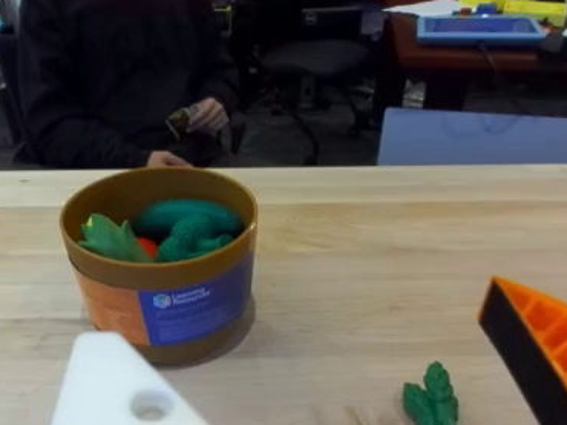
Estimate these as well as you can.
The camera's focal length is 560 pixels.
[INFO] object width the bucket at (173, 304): 4.7 in
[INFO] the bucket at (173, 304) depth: 14.2 in
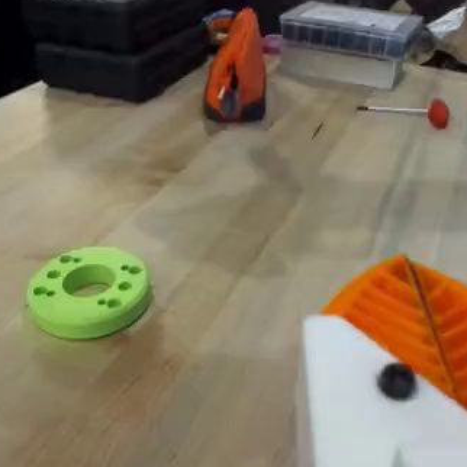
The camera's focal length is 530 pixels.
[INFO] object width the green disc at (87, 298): 3.4 in
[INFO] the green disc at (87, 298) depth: 15.1 in
